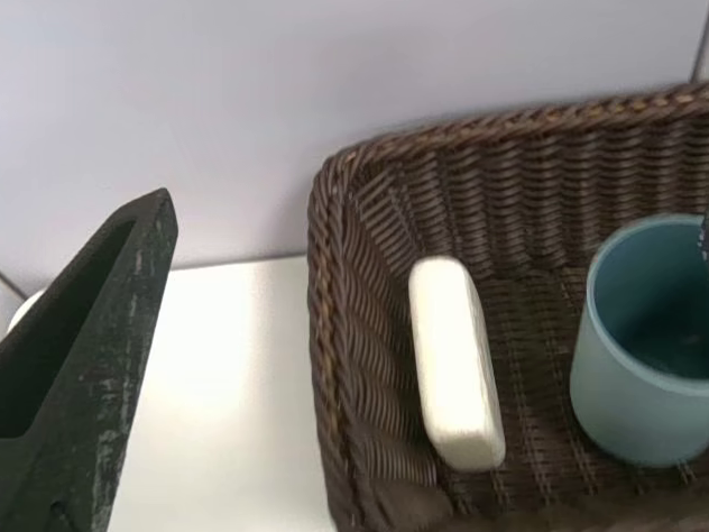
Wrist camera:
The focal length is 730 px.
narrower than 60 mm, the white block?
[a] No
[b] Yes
[b]
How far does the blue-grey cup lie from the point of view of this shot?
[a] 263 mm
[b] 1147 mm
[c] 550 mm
[a]
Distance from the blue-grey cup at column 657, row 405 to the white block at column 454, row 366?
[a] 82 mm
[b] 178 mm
[a]
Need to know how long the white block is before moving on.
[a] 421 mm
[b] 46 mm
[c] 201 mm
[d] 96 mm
[d]
